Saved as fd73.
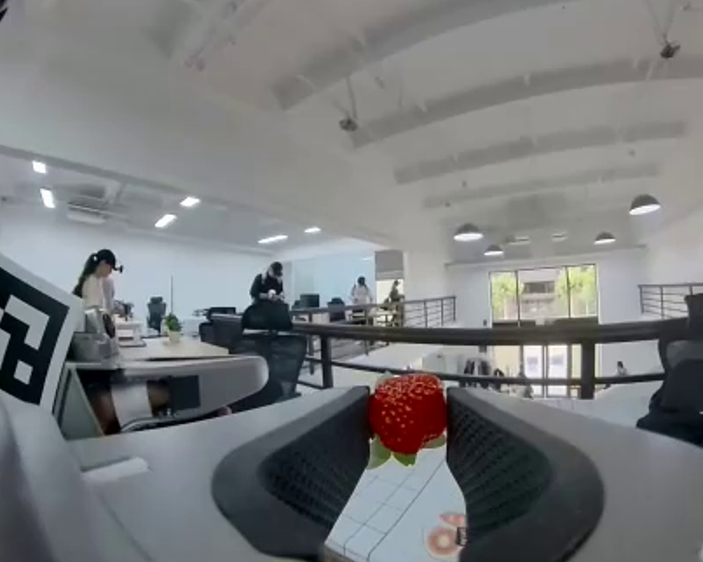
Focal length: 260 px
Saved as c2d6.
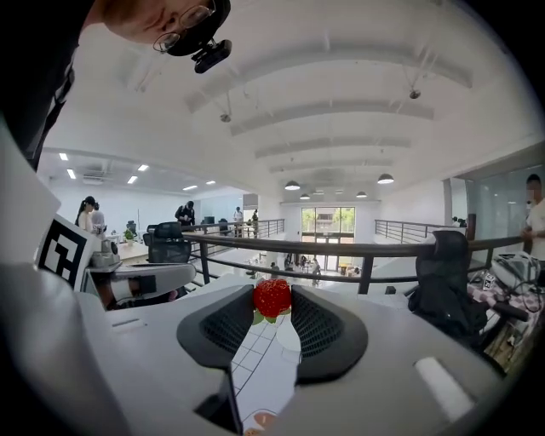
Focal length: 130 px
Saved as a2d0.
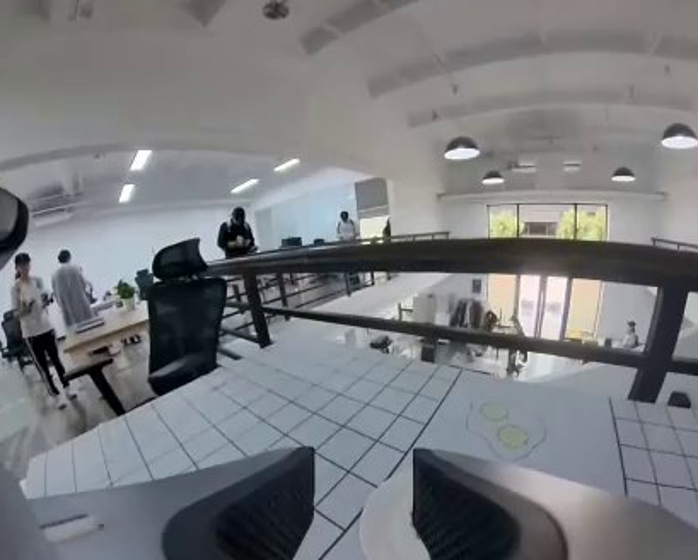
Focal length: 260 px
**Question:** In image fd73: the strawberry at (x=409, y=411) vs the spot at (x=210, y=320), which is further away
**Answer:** spot at (x=210, y=320)

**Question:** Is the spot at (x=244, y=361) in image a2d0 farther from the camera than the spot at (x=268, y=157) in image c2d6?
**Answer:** No.

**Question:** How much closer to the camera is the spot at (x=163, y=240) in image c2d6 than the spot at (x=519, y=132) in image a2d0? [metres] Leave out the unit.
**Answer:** 3.32

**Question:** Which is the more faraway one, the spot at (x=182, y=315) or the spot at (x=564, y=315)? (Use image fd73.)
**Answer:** spot at (x=182, y=315)

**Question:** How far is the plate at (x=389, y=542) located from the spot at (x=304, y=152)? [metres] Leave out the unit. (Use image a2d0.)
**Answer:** 3.79

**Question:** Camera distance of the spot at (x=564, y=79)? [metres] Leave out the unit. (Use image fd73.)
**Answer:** 2.00

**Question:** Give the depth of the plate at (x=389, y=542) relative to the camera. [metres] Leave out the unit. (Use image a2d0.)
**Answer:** 0.17

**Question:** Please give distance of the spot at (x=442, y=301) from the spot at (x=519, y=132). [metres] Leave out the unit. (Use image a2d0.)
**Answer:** 4.59

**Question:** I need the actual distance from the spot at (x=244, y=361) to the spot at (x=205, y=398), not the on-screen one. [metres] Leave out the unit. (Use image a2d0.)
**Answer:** 0.18

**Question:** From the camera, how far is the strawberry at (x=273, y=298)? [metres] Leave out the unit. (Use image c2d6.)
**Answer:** 0.10

